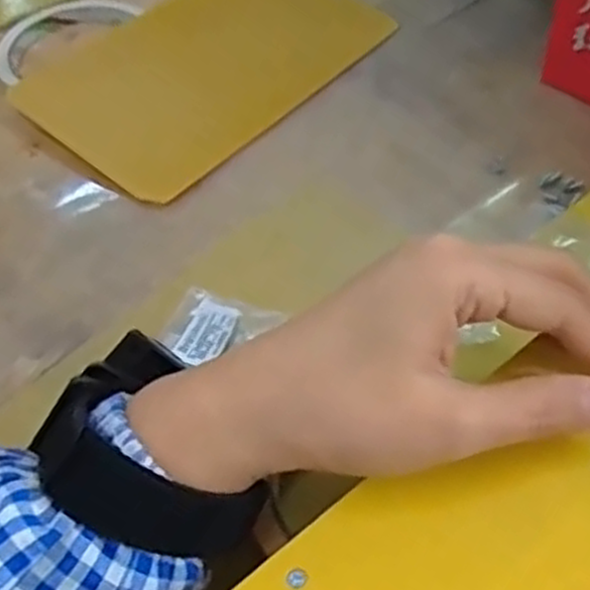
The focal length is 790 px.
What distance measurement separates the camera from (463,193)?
0.39m

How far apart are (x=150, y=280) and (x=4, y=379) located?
0.08 m

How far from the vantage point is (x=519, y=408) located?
8.97 inches

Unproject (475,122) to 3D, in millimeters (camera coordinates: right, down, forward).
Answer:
(99, -94, 427)

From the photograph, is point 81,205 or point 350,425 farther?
point 81,205

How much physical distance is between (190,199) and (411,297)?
8.15 inches

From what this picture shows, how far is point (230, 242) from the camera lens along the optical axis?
0.39 m

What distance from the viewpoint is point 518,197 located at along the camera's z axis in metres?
0.39

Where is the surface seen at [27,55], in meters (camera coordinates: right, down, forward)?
(-0.155, -0.141, 0.498)

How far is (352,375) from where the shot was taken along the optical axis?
22.3cm

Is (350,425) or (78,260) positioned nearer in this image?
(350,425)

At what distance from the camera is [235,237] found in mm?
394

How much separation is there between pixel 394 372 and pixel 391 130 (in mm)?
233

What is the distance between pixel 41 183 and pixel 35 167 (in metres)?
0.01

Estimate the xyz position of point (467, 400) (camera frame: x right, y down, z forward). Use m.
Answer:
(0.050, 0.031, 0.224)

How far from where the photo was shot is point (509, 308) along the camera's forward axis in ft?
0.76

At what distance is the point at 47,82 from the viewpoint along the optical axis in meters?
0.46

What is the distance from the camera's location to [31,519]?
0.23 metres

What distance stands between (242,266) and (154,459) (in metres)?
0.17

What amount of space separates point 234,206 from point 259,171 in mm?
26
